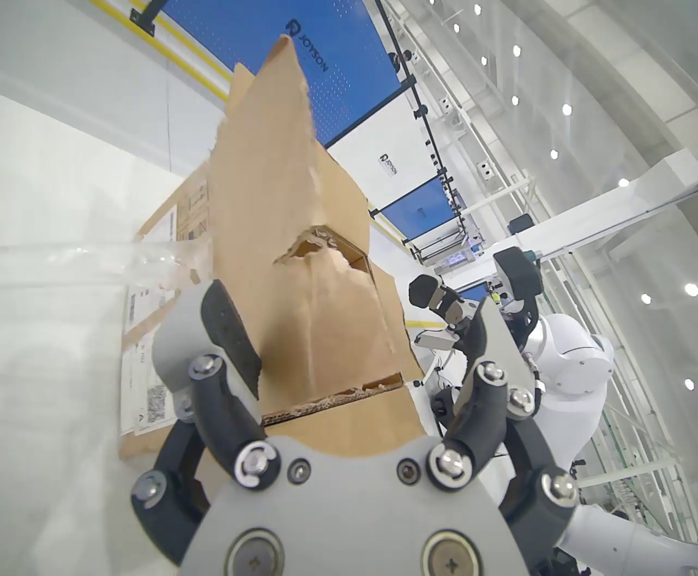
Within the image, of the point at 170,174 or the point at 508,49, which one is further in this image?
the point at 508,49

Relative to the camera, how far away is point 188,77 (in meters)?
1.459

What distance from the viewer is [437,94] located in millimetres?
6607

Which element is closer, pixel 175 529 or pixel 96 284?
pixel 175 529

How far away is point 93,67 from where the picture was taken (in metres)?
0.941

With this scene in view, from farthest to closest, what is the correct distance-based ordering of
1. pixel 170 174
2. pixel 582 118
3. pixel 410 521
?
1. pixel 582 118
2. pixel 170 174
3. pixel 410 521

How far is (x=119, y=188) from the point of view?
0.303 meters

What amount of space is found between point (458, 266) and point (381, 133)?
5038mm

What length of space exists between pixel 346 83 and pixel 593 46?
7.103 metres

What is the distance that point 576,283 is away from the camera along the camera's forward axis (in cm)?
660.6

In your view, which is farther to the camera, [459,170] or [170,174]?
[459,170]

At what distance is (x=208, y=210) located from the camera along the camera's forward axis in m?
0.207

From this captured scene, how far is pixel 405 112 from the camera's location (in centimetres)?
233.3

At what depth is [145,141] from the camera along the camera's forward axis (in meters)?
1.039

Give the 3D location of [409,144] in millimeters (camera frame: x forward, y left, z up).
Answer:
(2695, -560, 1509)

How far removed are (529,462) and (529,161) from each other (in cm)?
872.7

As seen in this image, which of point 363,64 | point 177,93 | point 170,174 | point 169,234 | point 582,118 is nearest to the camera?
point 169,234

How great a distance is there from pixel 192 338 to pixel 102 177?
0.356 metres

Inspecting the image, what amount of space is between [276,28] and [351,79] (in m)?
0.622

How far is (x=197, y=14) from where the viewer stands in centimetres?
132.0

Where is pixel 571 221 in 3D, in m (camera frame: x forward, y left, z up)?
(5.598, -4.802, 1.497)

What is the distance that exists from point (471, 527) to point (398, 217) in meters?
4.184

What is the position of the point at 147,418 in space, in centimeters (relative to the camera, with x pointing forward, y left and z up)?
(19.2, 16.1, -10.0)
